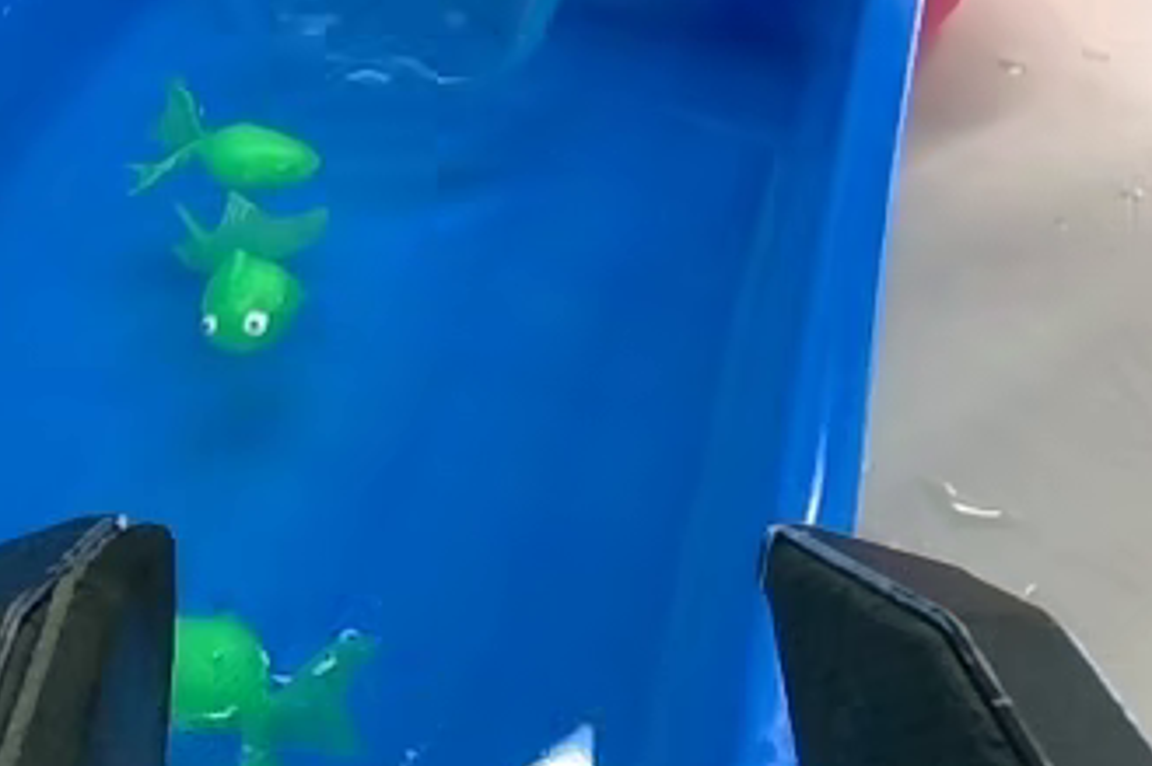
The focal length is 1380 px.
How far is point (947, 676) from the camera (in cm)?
7.0
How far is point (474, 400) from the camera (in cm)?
22.5
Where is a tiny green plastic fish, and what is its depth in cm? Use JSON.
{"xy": [253, 292], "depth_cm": 22.8}
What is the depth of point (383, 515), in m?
0.208
